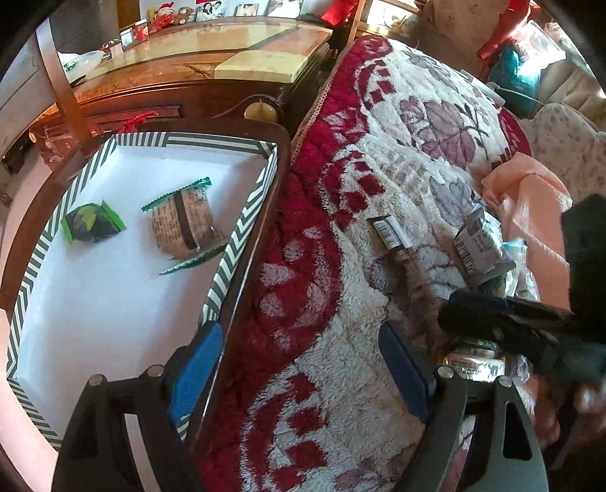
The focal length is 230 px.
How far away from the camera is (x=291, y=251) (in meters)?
0.21

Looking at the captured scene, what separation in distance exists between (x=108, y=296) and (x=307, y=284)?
0.575 ft

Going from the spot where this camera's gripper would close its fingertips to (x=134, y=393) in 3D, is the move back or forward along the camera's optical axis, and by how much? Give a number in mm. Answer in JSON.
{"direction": "back", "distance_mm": 76}

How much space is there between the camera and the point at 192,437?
0.12 meters

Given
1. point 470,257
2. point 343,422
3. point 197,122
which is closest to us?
point 343,422

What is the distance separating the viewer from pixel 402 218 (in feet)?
0.75

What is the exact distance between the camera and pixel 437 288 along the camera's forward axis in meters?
0.20

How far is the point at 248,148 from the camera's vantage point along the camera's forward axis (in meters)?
0.19

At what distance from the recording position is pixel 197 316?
0.498 feet

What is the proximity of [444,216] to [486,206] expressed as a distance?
0.472ft

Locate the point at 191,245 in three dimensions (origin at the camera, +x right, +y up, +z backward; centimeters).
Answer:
(-7.9, 1.1, -15.8)

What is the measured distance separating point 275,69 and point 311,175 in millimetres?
286

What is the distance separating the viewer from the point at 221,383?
0.15m

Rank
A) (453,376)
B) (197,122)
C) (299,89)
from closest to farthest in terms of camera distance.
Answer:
(453,376)
(197,122)
(299,89)

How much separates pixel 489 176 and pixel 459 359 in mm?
365

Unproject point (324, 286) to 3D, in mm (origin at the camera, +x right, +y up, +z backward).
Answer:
(20, -20, -188)

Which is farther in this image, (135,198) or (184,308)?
(135,198)

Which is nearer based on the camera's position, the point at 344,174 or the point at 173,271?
the point at 173,271

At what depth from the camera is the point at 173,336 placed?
14.4 centimetres

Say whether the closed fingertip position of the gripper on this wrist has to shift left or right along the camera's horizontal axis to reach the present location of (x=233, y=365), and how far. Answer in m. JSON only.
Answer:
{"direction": "left", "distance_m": 0.051}

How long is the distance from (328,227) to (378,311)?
3.57 inches

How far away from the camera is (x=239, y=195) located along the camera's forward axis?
19.7 centimetres

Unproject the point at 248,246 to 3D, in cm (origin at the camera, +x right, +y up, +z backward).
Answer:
(-4.1, 1.2, -18.6)

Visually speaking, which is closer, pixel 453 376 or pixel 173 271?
pixel 453 376

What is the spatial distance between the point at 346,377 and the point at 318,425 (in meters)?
0.04

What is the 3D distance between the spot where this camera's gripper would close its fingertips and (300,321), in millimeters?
49

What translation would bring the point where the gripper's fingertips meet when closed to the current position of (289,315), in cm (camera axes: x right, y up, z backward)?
(-0.8, -0.8, -4.9)
